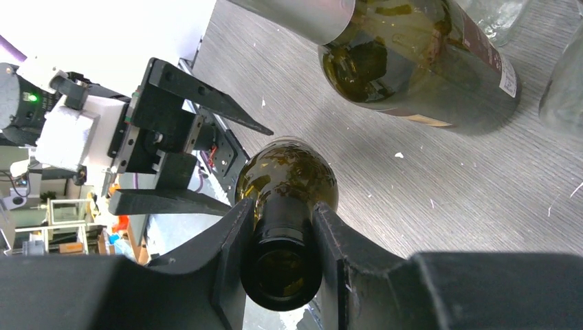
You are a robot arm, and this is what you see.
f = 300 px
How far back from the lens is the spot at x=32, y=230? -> approx. 353.6 centimetres
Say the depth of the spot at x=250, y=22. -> approx. 57.8 centimetres
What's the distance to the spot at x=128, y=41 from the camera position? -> approx. 71.7 centimetres
